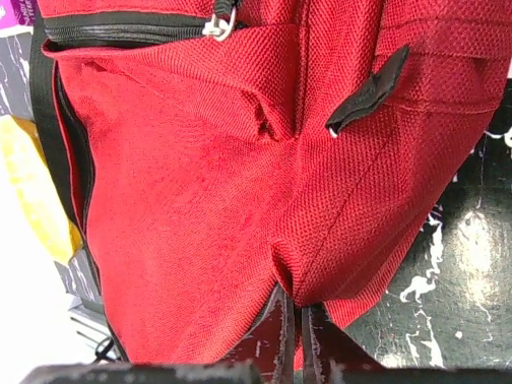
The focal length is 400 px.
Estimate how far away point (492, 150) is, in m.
0.153
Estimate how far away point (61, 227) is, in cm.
51.8
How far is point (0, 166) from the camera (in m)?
0.623
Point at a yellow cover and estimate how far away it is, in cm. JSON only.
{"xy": [29, 178], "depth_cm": 53.5}
